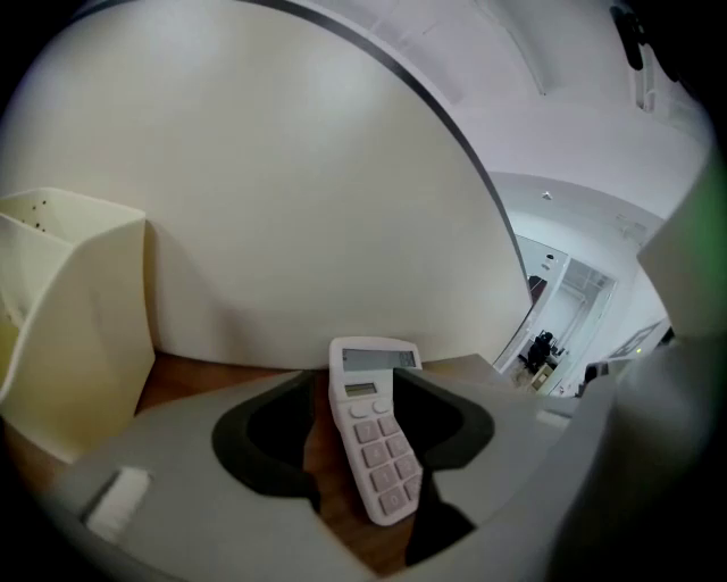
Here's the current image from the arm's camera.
1. Which is nearest the camera out of the spot at pixel (356, 296) and the spot at pixel (468, 330)?
the spot at pixel (356, 296)
2. camera distance: the spot at pixel (264, 151) less than the calculator at pixel (375, 438)?
yes
3. Please report the distance between the lens and the spot at pixel (386, 417). In inches, please.
approx. 4.9 inches
4. Which of the two, the spot at pixel (356, 157) or the spot at pixel (276, 296), is further from the camera?
the spot at pixel (276, 296)
5. How far does the camera sit from the spot at pixel (301, 157) in inches?
approx. 3.0 inches
